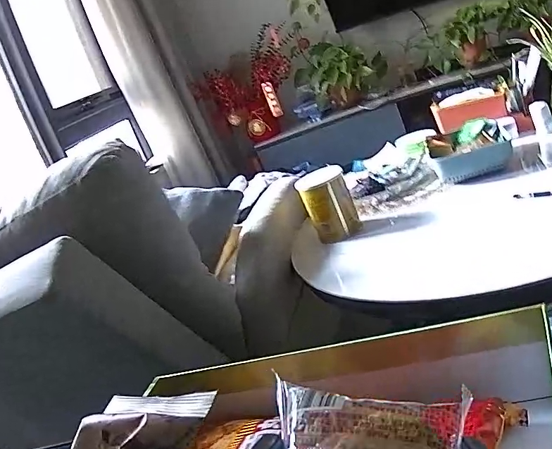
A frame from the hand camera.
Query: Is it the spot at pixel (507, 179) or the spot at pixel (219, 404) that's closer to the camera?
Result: the spot at pixel (219, 404)
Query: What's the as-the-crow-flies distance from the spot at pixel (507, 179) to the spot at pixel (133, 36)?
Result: 177.2 cm
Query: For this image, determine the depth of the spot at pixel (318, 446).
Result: 11.5 cm
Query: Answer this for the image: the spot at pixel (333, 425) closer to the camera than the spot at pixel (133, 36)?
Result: yes
